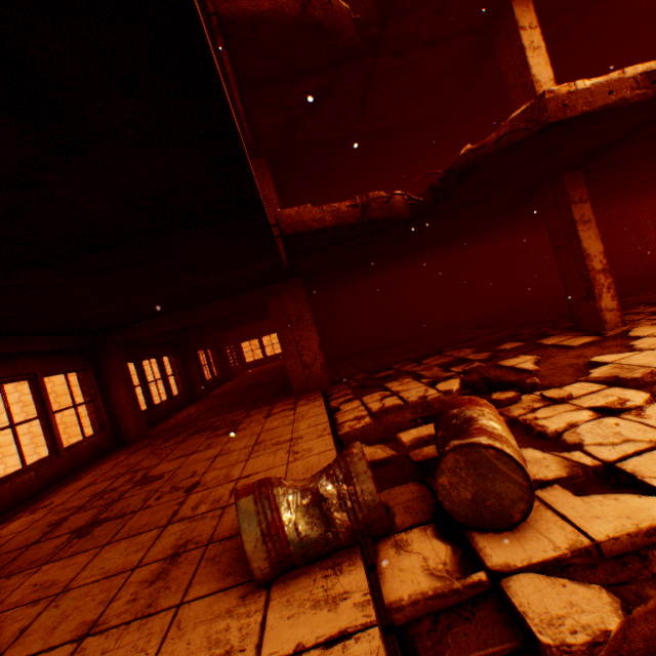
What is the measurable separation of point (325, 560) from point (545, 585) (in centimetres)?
113

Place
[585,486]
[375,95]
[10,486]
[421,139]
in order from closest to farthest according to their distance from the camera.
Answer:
[585,486], [10,486], [375,95], [421,139]

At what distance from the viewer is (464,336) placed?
9.03m

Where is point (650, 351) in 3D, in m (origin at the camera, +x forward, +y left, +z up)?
(3.95, -3.88, -0.28)

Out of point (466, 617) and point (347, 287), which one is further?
point (347, 287)

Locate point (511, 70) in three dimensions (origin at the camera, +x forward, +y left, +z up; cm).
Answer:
(577, -324, 454)

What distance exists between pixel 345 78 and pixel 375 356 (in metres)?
7.11

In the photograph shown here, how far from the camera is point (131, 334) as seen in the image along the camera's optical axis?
25.1 feet

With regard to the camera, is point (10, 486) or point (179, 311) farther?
point (179, 311)

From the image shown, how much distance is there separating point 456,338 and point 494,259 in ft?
20.4

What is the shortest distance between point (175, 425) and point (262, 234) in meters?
6.35

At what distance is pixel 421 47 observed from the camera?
19.6 ft

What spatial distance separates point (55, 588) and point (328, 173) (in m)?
9.94

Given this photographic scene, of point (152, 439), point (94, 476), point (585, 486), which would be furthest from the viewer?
point (152, 439)

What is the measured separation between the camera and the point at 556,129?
3.61 m

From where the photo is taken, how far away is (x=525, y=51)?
5.46 metres

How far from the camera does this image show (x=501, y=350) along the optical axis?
6.36m

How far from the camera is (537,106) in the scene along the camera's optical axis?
11.4 feet

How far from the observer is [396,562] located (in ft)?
6.25

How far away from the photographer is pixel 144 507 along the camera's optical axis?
3.56 meters

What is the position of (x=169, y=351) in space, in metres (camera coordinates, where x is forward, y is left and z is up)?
(11.66, 5.63, -0.82)

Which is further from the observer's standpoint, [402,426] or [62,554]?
[402,426]

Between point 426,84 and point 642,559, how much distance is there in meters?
8.31
